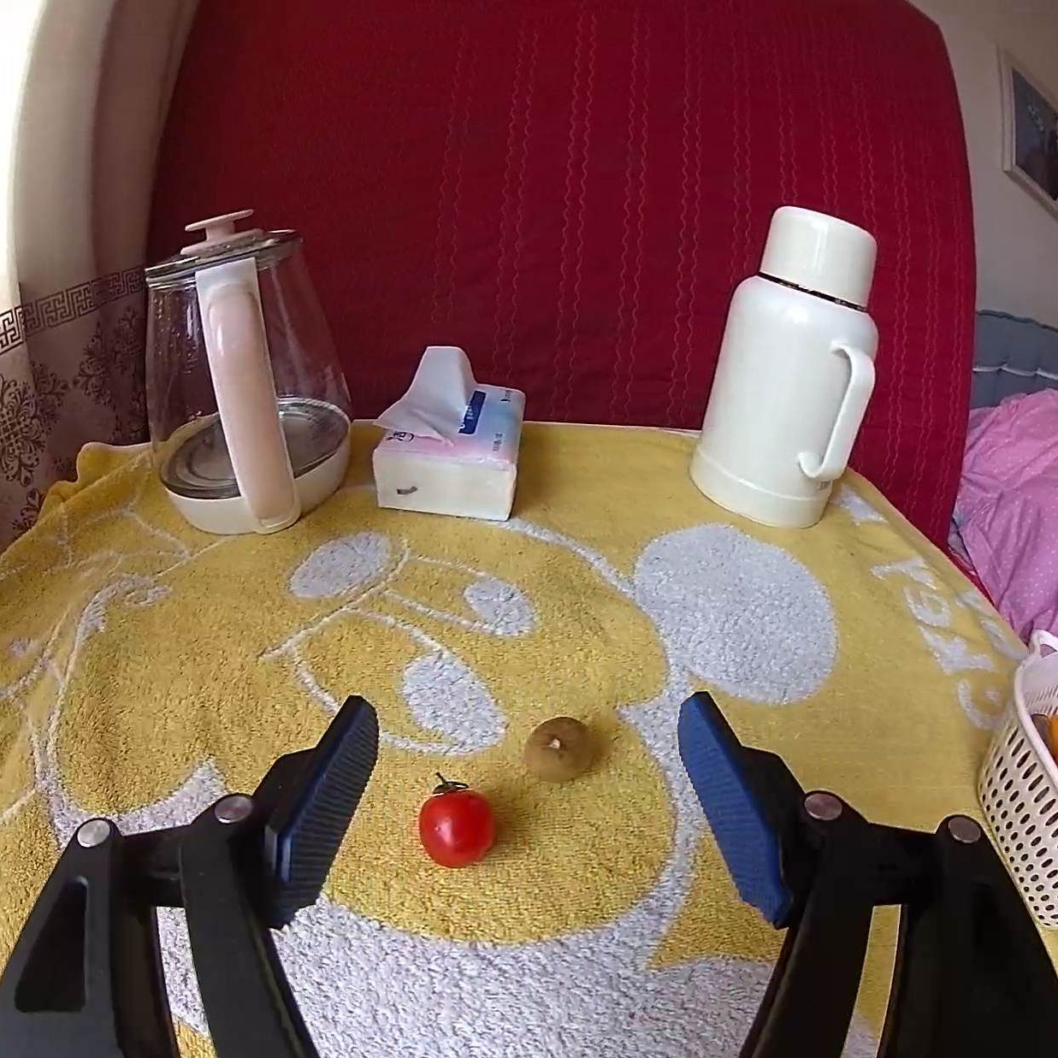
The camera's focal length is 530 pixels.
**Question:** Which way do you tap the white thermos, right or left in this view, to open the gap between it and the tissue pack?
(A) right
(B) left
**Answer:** (A) right

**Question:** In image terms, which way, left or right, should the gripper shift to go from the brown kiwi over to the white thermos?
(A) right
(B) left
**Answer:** (A) right

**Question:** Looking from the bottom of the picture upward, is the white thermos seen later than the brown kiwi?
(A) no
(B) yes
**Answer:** (B) yes

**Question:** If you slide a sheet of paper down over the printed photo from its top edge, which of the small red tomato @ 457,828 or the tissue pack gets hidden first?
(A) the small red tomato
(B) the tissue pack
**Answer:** (B) the tissue pack

